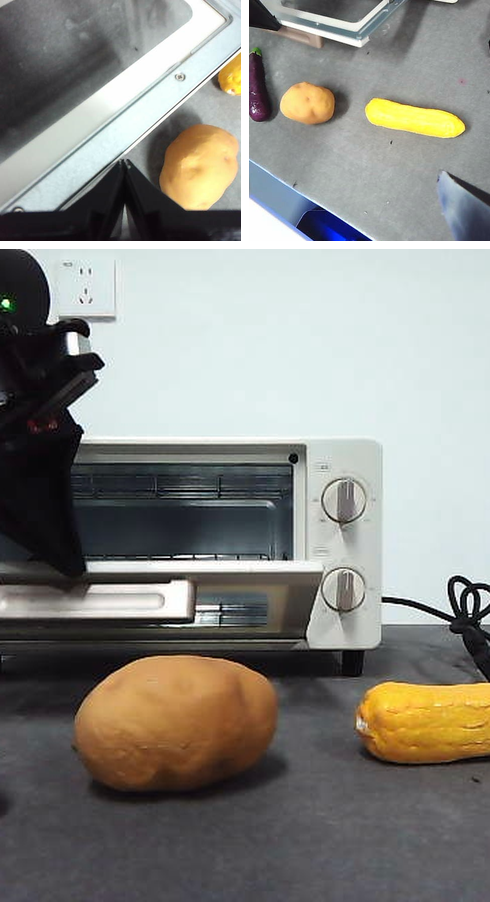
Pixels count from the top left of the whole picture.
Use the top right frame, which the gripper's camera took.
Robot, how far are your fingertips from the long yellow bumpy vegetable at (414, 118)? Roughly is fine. around 10 in
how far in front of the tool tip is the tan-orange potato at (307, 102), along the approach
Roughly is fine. around 11 in
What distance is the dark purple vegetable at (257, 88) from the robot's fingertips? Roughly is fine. around 15 in
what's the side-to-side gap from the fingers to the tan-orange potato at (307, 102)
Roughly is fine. left by 2 in
